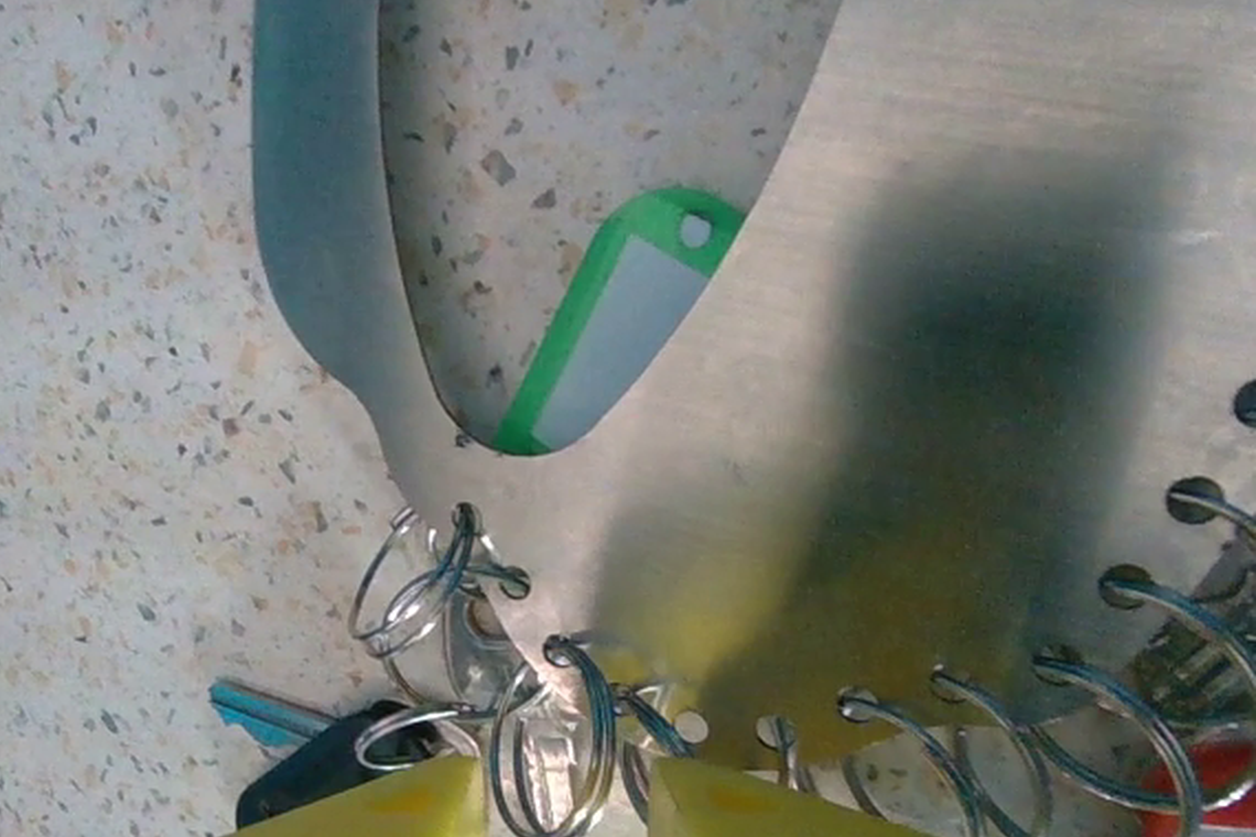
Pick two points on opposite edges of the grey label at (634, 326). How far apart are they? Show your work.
Actual span ≈ 2.3 cm
Edges: (579, 438), (668, 258)
Span in the image = √((668 − 579)² + (438 − 258)²) = 201 px
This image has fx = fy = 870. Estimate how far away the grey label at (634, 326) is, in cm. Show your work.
Depth = focal length × actual span ÷ span in the image = 870 × 2.3 ÷ 201 = 10.0 cm
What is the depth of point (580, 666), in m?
0.104
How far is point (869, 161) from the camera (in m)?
0.078
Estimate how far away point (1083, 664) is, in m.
0.080
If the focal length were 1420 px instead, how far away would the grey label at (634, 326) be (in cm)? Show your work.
Depth = focal length × actual span ÷ span in the image = 1420 × 2.3 ÷ 201 = 16.2 cm
